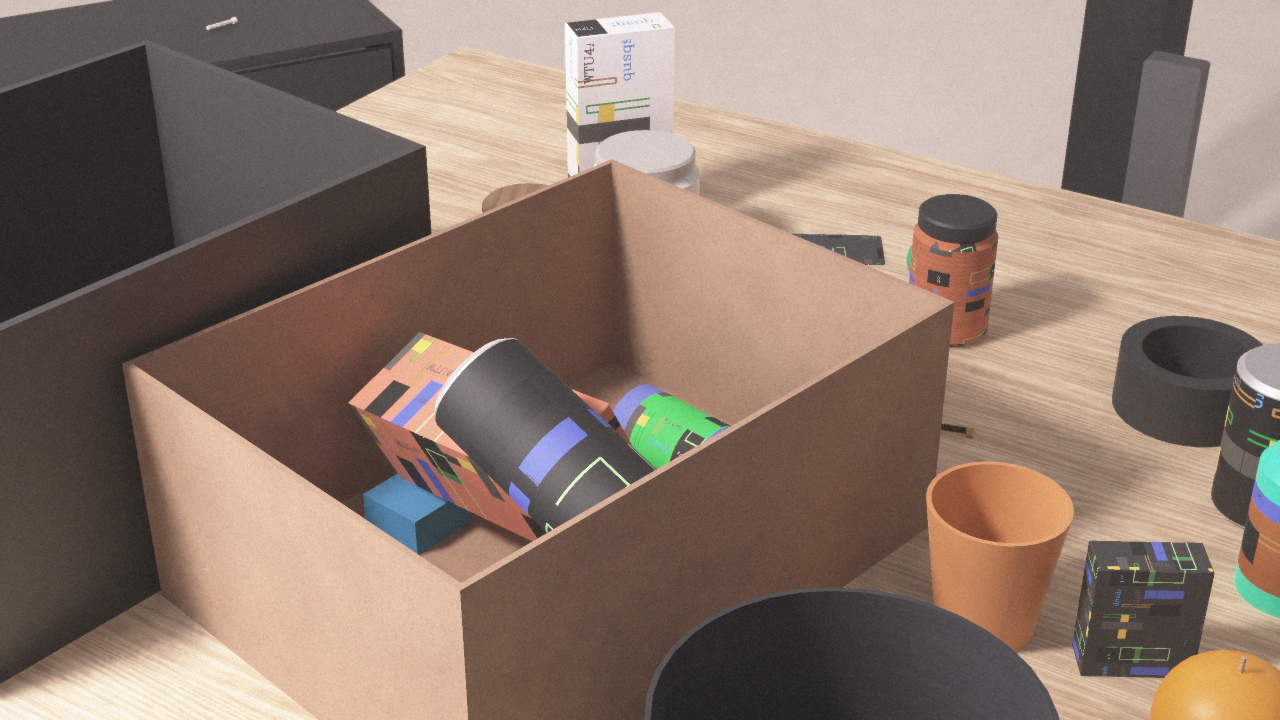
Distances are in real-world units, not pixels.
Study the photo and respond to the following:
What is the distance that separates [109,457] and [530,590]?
1.021 feet

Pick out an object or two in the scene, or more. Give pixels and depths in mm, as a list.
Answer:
- block (412, 514): 1144 mm
- cup (990, 569): 1028 mm

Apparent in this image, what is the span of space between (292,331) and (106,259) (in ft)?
1.077

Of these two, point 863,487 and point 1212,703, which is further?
point 863,487

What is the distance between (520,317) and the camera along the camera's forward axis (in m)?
1.263

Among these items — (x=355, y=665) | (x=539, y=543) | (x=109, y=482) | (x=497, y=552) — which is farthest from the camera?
(x=497, y=552)

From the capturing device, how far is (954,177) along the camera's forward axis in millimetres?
1652

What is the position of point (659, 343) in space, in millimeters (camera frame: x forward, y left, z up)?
(1311, -14, 12)

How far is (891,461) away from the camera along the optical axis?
1115 millimetres

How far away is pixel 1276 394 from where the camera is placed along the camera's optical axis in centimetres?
112.4

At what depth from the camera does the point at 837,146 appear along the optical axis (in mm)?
1712

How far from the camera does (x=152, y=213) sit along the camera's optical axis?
1.391 metres

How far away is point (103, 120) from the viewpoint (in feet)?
4.351

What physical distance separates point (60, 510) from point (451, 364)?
0.249 meters

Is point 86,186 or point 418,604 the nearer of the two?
point 418,604

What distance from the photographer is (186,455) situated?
101.7 centimetres

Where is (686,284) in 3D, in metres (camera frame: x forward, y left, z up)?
(1.265, -0.033, 0.054)

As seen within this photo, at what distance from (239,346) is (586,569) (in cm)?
29.6
